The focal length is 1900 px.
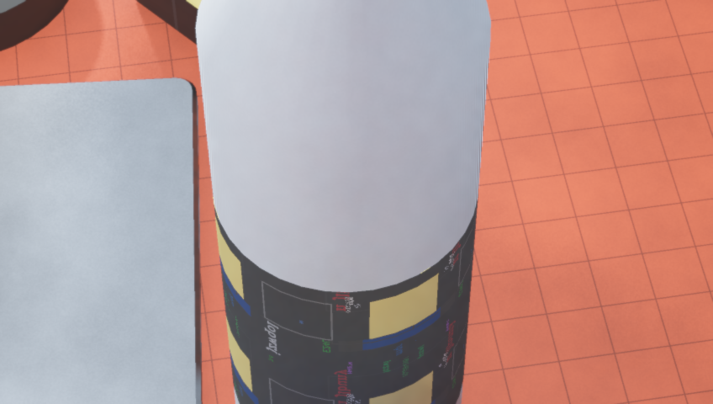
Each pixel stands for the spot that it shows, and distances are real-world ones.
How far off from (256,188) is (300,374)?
98 millimetres

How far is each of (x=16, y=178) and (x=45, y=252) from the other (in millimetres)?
41

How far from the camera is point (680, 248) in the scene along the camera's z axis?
802 mm

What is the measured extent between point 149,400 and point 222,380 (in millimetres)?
35

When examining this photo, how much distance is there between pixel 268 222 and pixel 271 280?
0.032 metres

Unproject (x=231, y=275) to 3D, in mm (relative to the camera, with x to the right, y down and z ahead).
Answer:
(-42, 25, 635)

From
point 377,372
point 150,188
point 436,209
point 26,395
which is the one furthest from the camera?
point 150,188

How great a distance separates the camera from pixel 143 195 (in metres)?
0.803

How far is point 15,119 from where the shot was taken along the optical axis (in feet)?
2.717

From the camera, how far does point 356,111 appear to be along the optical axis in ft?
1.764

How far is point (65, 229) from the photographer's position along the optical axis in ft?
2.602

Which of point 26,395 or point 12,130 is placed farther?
point 12,130

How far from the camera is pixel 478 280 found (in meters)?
0.793

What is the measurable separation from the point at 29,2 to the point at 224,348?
0.639 ft

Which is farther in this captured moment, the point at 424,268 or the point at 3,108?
the point at 3,108

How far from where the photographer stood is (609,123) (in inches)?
33.17

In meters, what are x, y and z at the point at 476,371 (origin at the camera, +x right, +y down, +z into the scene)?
(0.048, 0.068, 0.767)

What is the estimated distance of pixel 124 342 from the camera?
0.760 metres

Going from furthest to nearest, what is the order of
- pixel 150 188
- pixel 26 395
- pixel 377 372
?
pixel 150 188 > pixel 26 395 > pixel 377 372

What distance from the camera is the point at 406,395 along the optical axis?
66.5 cm

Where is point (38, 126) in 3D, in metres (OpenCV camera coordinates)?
(-0.138, -0.033, 0.826)

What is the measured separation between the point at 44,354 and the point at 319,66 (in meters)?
0.270
